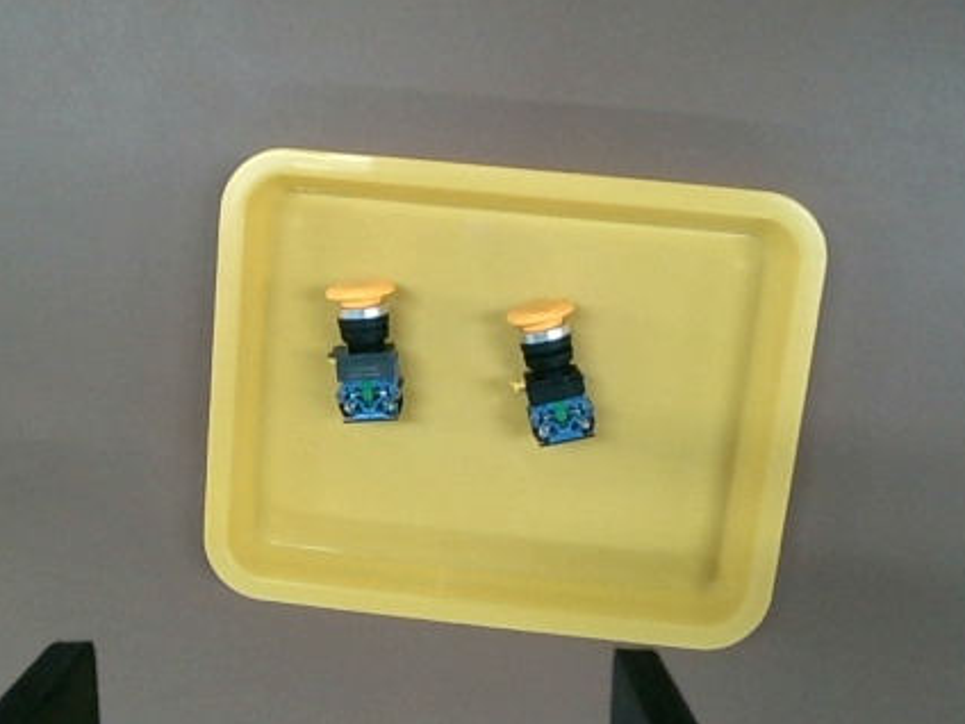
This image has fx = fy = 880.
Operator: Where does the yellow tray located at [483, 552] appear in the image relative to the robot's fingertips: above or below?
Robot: Above.
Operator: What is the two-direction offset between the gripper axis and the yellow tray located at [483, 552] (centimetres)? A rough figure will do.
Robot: Right by 5 centimetres, down by 11 centimetres.
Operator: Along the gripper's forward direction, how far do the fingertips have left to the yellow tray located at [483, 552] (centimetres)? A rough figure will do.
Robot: About 37 centimetres.
